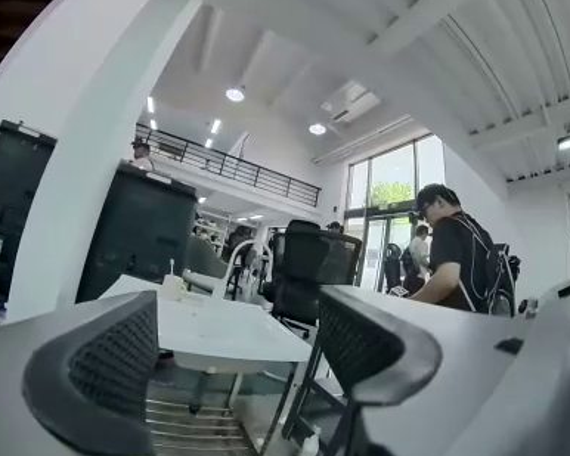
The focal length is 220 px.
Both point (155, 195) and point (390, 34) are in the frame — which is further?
point (390, 34)

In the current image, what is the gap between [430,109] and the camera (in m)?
1.944

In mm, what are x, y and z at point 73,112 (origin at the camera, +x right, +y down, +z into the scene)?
(-816, -421, 546)

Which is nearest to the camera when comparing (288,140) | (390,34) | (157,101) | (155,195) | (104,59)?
(104,59)

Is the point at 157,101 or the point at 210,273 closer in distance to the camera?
the point at 210,273

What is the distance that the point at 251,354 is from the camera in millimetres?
623

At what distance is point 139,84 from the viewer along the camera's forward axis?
2.265ft

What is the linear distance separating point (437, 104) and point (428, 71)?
40.6 cm

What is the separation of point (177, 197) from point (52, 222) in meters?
0.607

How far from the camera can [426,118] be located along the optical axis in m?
1.999

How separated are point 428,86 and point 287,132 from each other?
16.066ft

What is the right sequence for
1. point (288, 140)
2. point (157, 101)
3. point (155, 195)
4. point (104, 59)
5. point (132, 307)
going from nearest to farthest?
point (132, 307)
point (104, 59)
point (155, 195)
point (157, 101)
point (288, 140)

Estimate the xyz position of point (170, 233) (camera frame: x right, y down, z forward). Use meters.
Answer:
(-0.574, 0.046, 1.044)

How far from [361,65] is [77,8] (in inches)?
88.77

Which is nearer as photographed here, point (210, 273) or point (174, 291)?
point (174, 291)

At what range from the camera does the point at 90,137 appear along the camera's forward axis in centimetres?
60.0

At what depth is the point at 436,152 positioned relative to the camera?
15.186 ft

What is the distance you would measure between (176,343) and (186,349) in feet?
0.104

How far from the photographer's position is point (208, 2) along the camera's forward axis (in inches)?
38.40

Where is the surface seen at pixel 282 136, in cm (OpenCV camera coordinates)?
(-0.8, -266.3, 618.6)

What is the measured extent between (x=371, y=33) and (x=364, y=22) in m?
0.116

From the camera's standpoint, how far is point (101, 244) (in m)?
0.843

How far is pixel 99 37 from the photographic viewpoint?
82.7 cm
